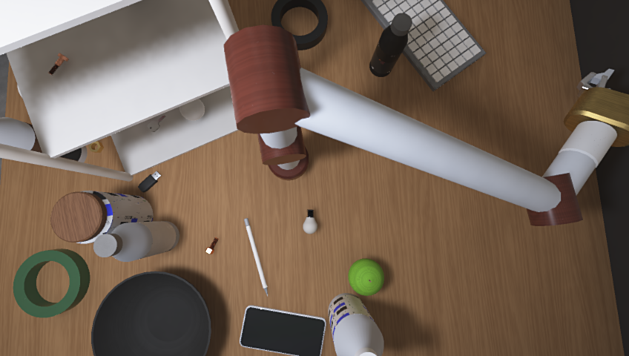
Query: Who's farther from the camera here, the bottle located at (x=137, y=240) or the bulb located at (x=310, y=223)?
Result: The bulb
Query: Could you figure out which of the phone located at (x=282, y=331) and the jar located at (x=96, y=214) is farther away?
Result: The phone
Query: what depth is the spot at pixel (x=394, y=61) at
Result: 55.3 cm
Query: Of the two, the spot at pixel (x=109, y=8) and the spot at pixel (x=382, y=176), which is closest to the camera?
Result: The spot at pixel (x=109, y=8)
